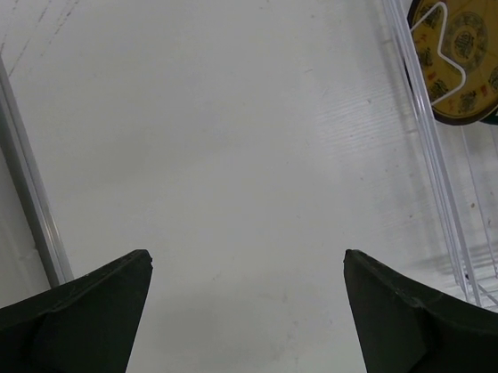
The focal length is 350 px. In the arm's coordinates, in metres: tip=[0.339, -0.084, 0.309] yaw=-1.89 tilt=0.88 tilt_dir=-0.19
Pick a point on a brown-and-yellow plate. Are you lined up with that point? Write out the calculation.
Brown-and-yellow plate: at (465, 57)
Where the gripper would land if lowered vertically: (291, 227)
Offset right in the picture ~ 0.173 m
Offset up in the picture ~ 0.167 m
Picture right, in the arm's axes = (cos(yaw), sin(yaw)) = (cos(-1.89), sin(-1.89)) = (-0.314, -0.949)
Picture up, in the arm's axes = (-sin(yaw), cos(yaw)) = (0.949, -0.314)
Move = offset right * picture right + offset up * picture up = 0.173 * (-0.314, -0.949) + 0.167 * (0.949, -0.314) = (0.104, -0.217) m
New position = tip + move = (0.339, -0.084) + (0.104, -0.217) = (0.443, -0.301) m
Distance to move = sqrt(0.104**2 + (-0.217)**2) = 0.241 m
Lined up (within 0.02 m)? 0.241 >= 0.02, so no
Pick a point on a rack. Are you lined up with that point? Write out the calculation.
Rack: at (438, 179)
Where the gripper would land if lowered vertically: (291, 227)
Offset right in the picture ~ 0.175 m
Offset up in the picture ~ 0.057 m
Picture right, in the arm's axes = (cos(yaw), sin(yaw)) = (cos(-1.89), sin(-1.89)) = (-0.314, -0.949)
Picture up, in the arm's axes = (-sin(yaw), cos(yaw)) = (0.949, -0.314)
Move = offset right * picture right + offset up * picture up = 0.175 * (-0.314, -0.949) + 0.057 * (0.949, -0.314) = (-0.001, -0.184) m
New position = tip + move = (0.339, -0.084) + (-0.001, -0.184) = (0.338, -0.268) m
Distance to move = sqrt((-0.001)**2 + (-0.184)**2) = 0.184 m
Lined up (within 0.02 m)? 0.184 >= 0.02, so no
